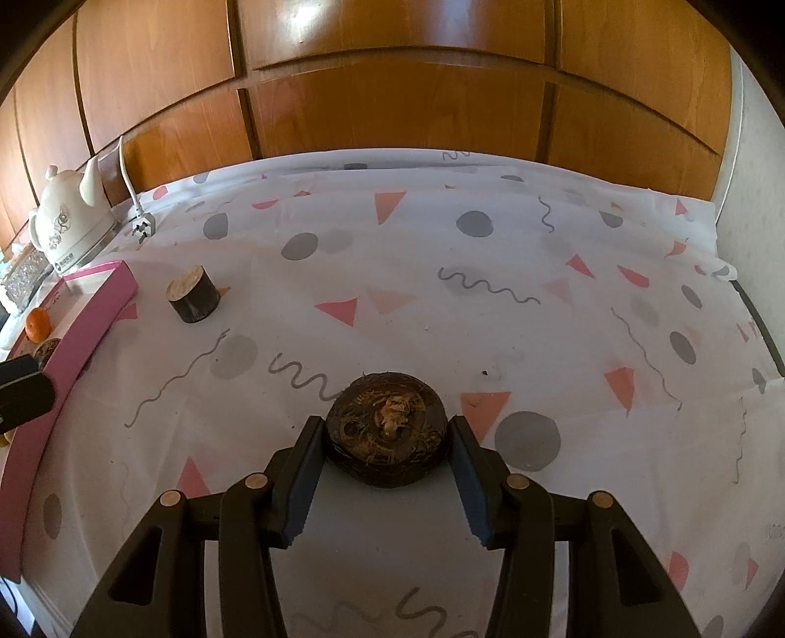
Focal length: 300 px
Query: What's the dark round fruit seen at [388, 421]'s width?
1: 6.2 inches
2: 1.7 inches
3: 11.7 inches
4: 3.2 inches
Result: 2: 1.7 inches
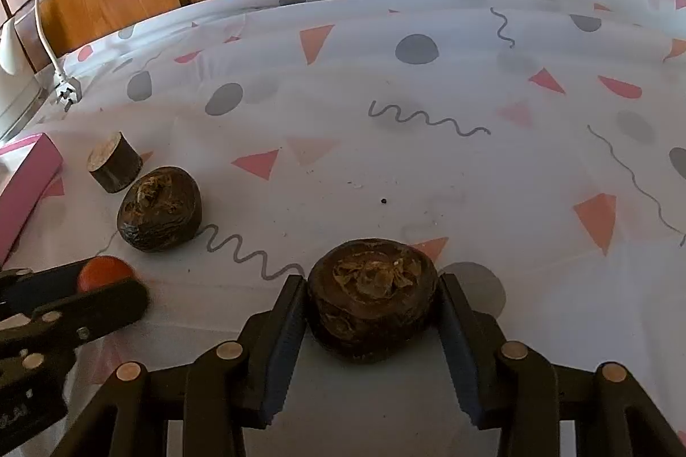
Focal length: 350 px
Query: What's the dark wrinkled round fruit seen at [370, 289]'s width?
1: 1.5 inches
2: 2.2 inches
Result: 1: 1.5 inches
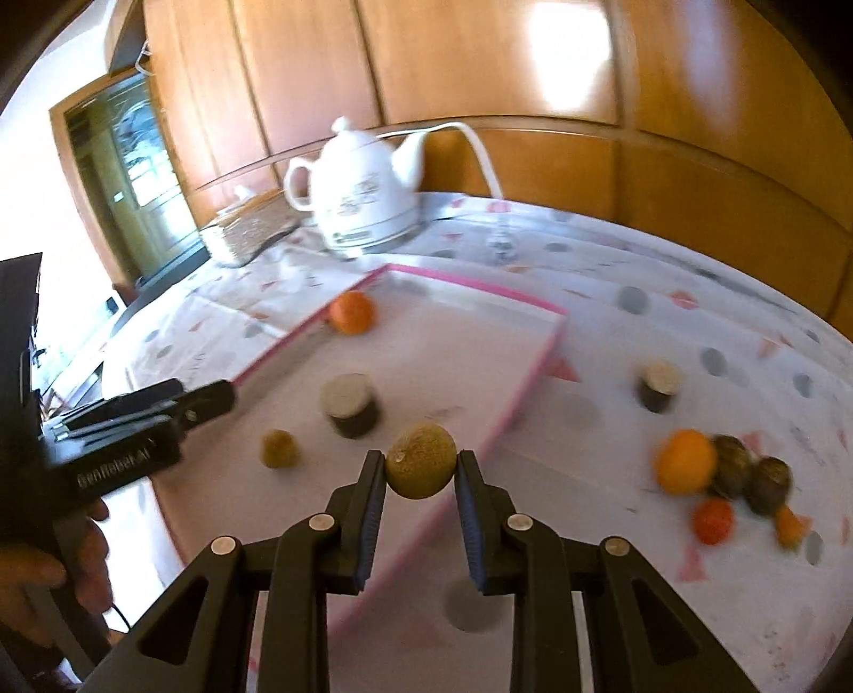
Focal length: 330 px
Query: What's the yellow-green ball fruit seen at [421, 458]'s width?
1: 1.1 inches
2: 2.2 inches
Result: 1: 1.1 inches
